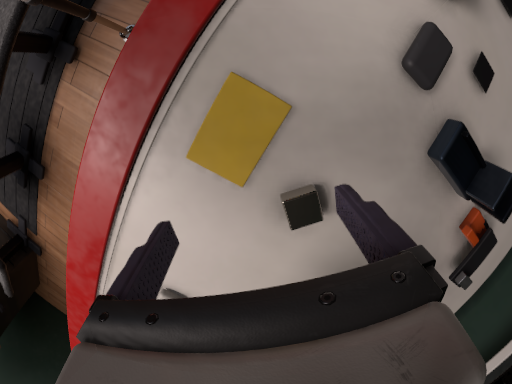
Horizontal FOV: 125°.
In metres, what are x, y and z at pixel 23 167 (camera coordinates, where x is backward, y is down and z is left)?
(-1.002, -0.163, 1.544)

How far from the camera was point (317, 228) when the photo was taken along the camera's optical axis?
0.36 meters

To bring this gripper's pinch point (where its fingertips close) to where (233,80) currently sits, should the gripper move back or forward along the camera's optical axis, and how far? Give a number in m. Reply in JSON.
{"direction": "forward", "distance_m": 0.116}

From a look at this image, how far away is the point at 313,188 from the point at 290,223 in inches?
2.28

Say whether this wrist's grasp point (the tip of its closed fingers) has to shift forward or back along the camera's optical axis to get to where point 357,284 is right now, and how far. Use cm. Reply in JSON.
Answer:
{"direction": "back", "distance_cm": 9.7}

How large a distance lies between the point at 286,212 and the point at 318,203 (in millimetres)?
45

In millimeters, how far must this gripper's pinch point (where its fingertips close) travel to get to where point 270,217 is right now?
200

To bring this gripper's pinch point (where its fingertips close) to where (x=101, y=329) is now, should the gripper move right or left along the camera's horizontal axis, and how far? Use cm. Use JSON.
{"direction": "left", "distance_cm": 4.7}

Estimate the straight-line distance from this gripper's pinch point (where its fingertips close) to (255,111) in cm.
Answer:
17.7

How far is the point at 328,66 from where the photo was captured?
0.867 ft

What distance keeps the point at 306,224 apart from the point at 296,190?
5.0 centimetres

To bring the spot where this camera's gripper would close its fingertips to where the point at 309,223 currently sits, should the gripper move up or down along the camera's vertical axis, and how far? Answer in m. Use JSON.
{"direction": "down", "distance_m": 0.028}

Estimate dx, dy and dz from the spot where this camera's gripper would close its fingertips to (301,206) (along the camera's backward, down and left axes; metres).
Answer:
(-0.160, 0.003, -0.064)

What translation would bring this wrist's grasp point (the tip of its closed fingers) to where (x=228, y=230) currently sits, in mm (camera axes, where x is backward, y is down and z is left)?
(-206, 43, 40)

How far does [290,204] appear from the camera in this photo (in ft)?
1.02

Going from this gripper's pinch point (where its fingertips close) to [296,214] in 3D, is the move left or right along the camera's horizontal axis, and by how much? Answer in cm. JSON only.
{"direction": "right", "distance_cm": 5.8}

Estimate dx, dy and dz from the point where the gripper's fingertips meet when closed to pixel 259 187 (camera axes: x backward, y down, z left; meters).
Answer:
(-0.178, -0.023, -0.007)

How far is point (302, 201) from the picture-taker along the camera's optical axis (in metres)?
0.31

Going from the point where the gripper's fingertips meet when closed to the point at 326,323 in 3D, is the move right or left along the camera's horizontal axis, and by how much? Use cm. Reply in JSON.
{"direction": "right", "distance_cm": 1.9}

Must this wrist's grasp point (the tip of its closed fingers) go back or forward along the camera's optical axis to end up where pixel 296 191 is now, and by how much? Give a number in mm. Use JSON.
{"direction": "forward", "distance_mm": 169}
